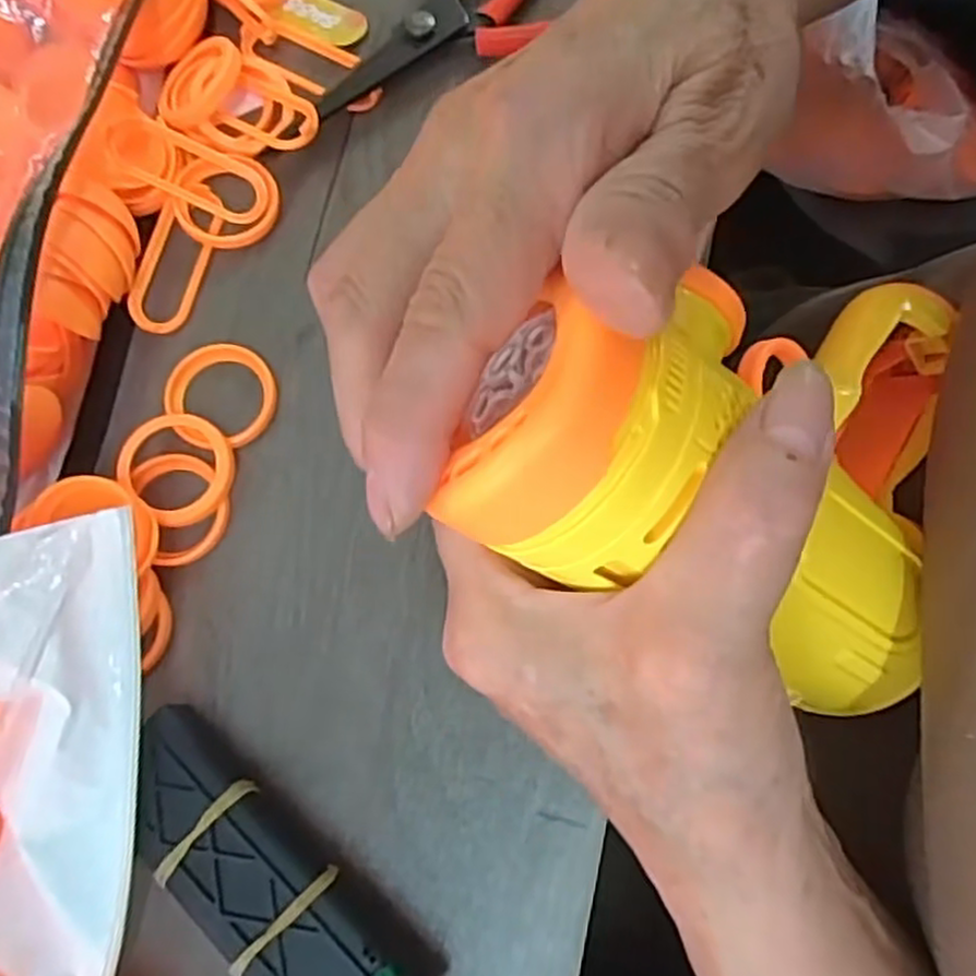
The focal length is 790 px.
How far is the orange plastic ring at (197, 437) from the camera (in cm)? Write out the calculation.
Edge pixels: (115, 471), (235, 471)
Physical size ~ 3.7 cm
Size in pixels = 235 - 115 = 120 px
Depth = focal length * physical size / size in pixels = 790 * 3.7 / 120 = 24.4 cm
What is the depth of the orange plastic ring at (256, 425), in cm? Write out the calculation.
Edge pixels: (174, 368), (273, 419)
Physical size ~ 3.6 cm
Size in pixels = sqrt((273 - 174)**2 + (419 - 368)**2) = 111 px
Depth = focal length * physical size / size in pixels = 790 * 3.6 / 111 = 25.6 cm
